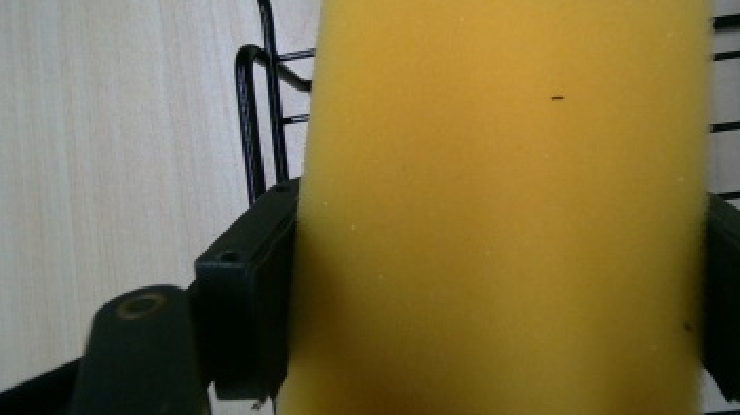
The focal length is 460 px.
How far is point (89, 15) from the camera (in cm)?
16.4
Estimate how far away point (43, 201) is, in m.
0.16
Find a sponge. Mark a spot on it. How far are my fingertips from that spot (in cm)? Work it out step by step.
Where the fingertips would meet: at (473, 203), depth: about 11.2 cm
Sponge: at (498, 190), depth: about 7.4 cm
Ahead = object depth - fingertip depth = 7.4 - 11.2 = -3.8 cm
Right of the fingertips: about 0.1 cm
Down from the fingertips: about -0.5 cm
Distance = sqrt(ahead^2 + right^2 + down^2) = sqrt((-3.8)^2 + 0.1^2 + (-0.5)^2) = 3.8 cm
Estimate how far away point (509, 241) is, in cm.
7.4
